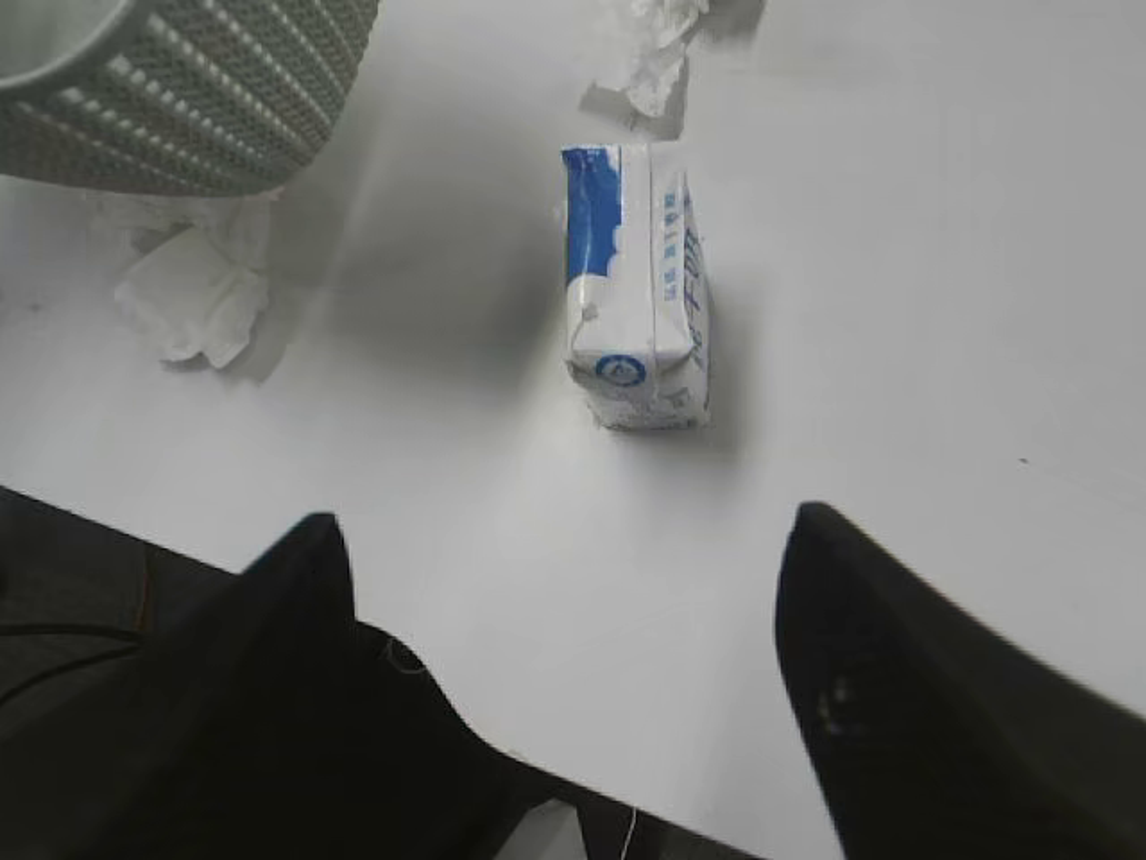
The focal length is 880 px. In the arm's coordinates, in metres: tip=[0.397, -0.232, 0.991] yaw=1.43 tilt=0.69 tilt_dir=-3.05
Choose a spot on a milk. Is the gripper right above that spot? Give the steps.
Milk: at (636, 289)
Where the gripper would land: (660, 597)
Error right in the picture ≈ 0.002 m
Error up in the picture ≈ 0.076 m
Picture right, in the arm's axes = (cos(yaw), sin(yaw)) = (cos(1.43), sin(1.43)) = (0.140, 0.990)
Picture up, in the arm's axes = (-sin(yaw), cos(yaw)) = (-0.990, 0.140)
Move = error right * picture right + error up * picture up = 0.002 * (0.140, 0.990) + 0.076 * (-0.990, 0.140) = (-0.075, 0.013) m
New position = tip + move = (0.397, -0.232) + (-0.075, 0.013) = (0.322, -0.219) m
Distance to move = sqrt((-0.075)^2 + 0.013^2) = 0.076 m
Lined up (within 0.02 m)? 0.076 >= 0.02, so no
